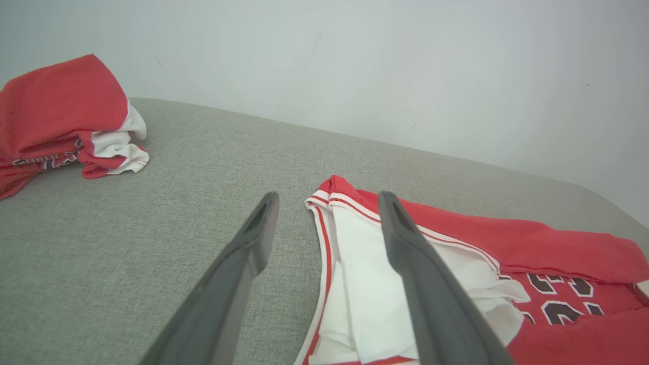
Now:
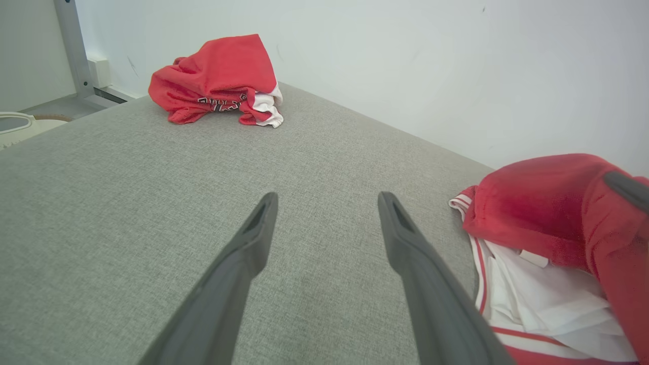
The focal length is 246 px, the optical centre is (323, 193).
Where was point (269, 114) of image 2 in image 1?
[122, 158]
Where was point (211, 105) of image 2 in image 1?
[38, 164]
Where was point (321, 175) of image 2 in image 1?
[200, 227]
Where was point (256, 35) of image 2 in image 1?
[91, 56]
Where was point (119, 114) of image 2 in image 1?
out of view
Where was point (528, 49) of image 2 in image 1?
[427, 19]
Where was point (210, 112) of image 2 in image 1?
[40, 172]
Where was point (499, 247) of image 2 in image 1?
hidden
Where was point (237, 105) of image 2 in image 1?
[75, 156]
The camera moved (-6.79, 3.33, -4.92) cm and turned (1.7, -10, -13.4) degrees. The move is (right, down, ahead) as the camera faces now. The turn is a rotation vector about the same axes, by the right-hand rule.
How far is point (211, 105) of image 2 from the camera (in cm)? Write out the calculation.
In image 1: (38, 164)
Lens distortion: too large to triangulate
Estimated depth ~ 29.5 cm
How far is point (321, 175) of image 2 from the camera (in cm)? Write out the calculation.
In image 1: (200, 227)
Lens distortion: small
Corrected for the turn = (200, 227) rotated by (-1.7, 10, 13.4) degrees = (244, 209)
Parallax in x = 244 - 321 = -77 px
Pixels from centre = 244 - 323 = -79 px
Depth = (focal length * move right - pixels from centre * move ahead) / parallax = (246 * (-6.79) - (-79) * (-4.92)) / (-77) = (-1670.34 - 388.68) / (-77) = -2059.02 / (-77) = 26.7 cm
